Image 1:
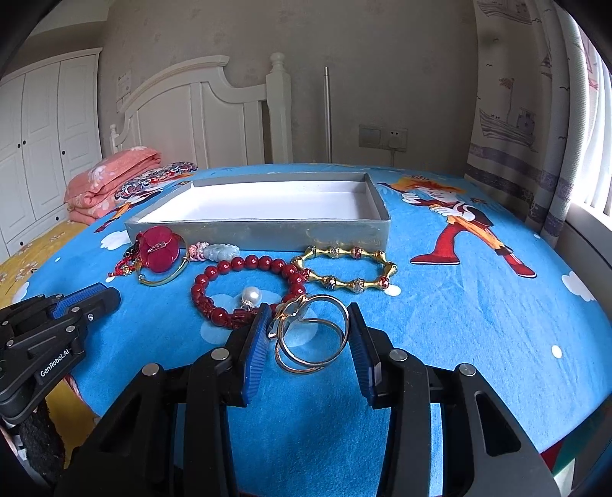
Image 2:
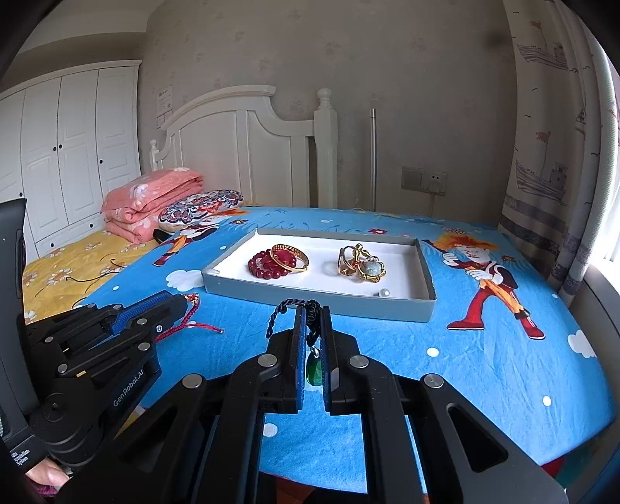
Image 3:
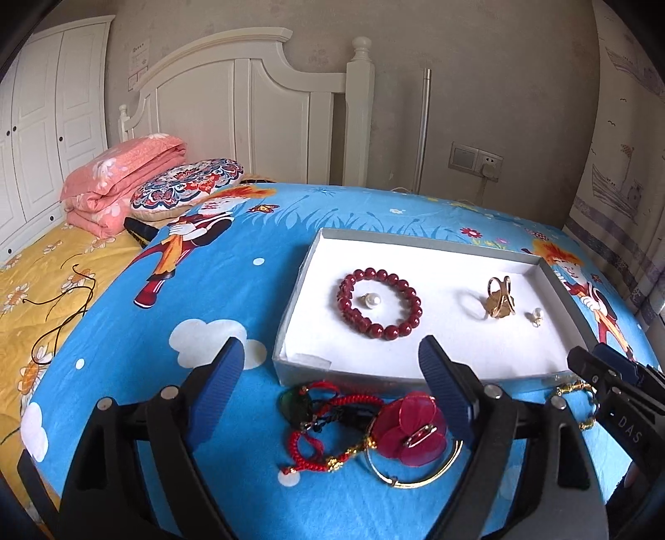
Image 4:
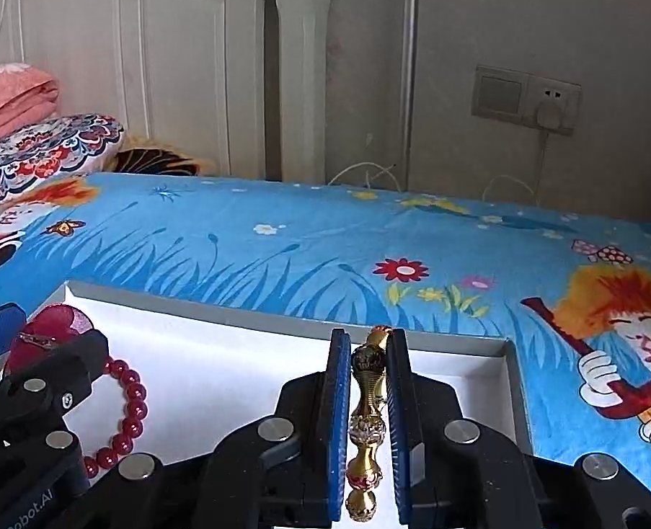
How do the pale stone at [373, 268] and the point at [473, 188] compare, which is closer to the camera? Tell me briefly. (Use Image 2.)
The pale stone at [373, 268] is nearer the lens.
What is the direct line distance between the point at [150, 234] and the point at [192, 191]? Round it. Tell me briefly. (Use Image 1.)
They're about 0.19 metres apart.
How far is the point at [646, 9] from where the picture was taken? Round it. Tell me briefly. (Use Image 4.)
0.47 metres.
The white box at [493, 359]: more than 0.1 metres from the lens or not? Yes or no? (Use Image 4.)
Yes
